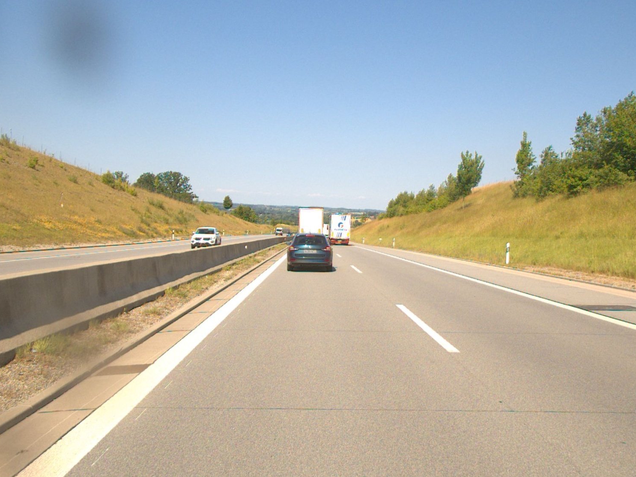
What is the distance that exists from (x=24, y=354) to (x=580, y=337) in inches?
305

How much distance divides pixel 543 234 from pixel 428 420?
3679cm

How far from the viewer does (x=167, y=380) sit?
7.24m

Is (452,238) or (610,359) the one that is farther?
(452,238)

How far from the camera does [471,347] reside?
372 inches

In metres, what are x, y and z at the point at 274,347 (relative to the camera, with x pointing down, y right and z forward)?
(1.39, -0.59, 9.30)

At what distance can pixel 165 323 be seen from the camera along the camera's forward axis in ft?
37.6

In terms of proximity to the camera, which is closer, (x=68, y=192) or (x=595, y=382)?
(x=595, y=382)

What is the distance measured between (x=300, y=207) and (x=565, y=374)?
6452 cm

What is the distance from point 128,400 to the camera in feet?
20.8

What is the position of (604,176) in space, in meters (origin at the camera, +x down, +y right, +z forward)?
(-3.96, 19.12, 45.71)

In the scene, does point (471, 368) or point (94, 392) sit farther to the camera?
point (471, 368)

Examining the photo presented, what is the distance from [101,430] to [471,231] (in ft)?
181

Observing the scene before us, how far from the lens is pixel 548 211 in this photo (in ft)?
160

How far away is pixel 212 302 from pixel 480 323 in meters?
6.24

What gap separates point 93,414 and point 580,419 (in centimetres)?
401

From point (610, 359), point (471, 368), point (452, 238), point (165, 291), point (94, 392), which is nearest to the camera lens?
point (94, 392)

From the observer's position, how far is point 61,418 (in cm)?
581

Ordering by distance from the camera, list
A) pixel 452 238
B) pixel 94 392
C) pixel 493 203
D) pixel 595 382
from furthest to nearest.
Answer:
pixel 493 203 > pixel 452 238 > pixel 595 382 > pixel 94 392

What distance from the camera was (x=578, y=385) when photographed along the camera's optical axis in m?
7.09

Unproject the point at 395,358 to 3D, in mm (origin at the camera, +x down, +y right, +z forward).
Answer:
(1401, 955, 8467)

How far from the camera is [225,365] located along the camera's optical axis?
7.88 metres

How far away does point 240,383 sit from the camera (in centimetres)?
696
